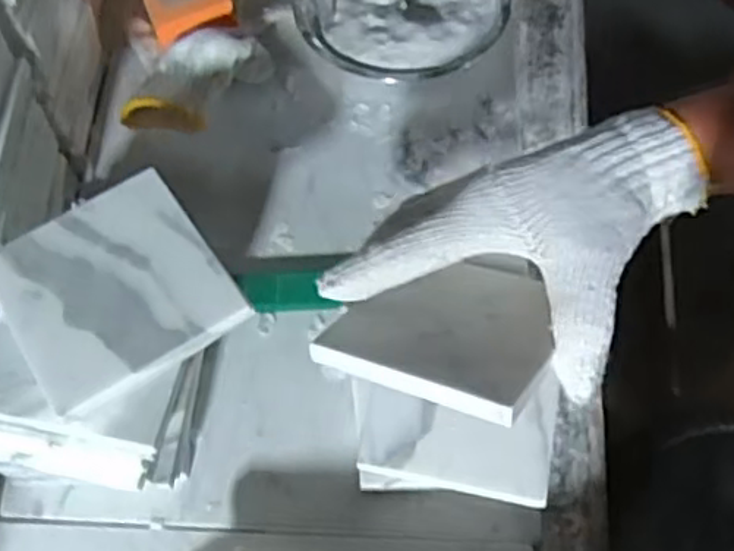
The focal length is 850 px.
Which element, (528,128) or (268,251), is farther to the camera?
(528,128)

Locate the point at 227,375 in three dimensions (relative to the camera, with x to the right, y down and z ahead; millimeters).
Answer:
(-84, 61, 511)

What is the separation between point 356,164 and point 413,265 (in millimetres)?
210

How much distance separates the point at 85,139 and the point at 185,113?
3.29 inches

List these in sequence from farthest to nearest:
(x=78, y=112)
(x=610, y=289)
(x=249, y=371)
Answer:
1. (x=78, y=112)
2. (x=249, y=371)
3. (x=610, y=289)

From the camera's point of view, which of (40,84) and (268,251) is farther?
(268,251)

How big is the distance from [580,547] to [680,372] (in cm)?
67.8

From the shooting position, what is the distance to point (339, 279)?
391 mm

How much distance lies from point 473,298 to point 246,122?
0.250 metres

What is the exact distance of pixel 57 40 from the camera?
1.715 feet

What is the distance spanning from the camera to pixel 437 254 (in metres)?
0.390

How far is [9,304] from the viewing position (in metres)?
0.398

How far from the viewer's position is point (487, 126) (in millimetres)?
605

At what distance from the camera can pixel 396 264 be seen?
390 millimetres

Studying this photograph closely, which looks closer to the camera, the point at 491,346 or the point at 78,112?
the point at 491,346

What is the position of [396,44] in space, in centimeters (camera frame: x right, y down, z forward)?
(2.0, -15.9, 58.7)

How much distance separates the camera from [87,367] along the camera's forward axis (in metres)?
0.383

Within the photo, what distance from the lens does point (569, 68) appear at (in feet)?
2.121

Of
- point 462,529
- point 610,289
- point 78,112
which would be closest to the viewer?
point 610,289

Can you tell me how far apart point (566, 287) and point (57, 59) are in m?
0.344

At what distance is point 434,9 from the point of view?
0.628 metres

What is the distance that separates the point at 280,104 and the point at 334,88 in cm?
4.1

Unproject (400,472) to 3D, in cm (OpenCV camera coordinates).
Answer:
(1.8, 10.6, 45.7)
